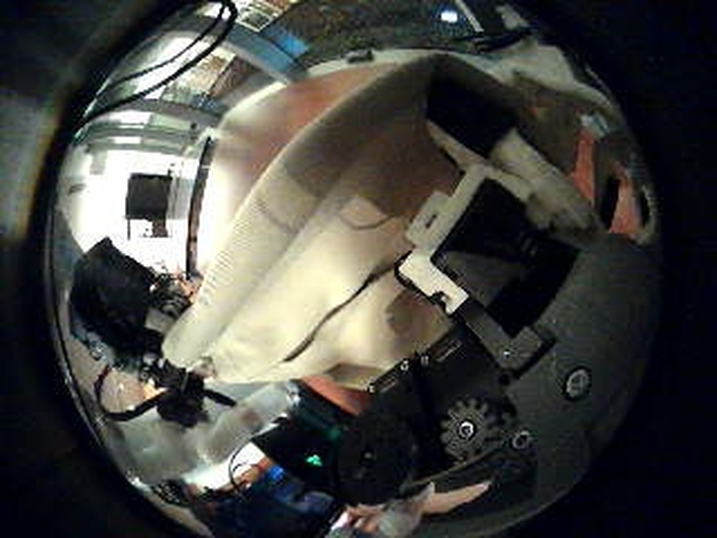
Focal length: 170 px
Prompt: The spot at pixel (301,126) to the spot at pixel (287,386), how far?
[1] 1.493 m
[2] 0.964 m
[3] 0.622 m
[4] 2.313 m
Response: [3]

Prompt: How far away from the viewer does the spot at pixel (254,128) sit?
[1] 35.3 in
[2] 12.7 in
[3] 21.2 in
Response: [2]

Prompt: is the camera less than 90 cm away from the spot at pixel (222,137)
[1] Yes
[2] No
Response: [1]

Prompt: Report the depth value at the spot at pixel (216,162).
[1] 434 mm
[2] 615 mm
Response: [1]

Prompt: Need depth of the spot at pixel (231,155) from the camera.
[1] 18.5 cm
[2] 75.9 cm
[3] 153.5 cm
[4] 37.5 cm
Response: [4]

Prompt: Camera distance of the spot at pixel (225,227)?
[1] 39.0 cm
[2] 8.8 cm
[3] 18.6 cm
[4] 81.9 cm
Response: [1]

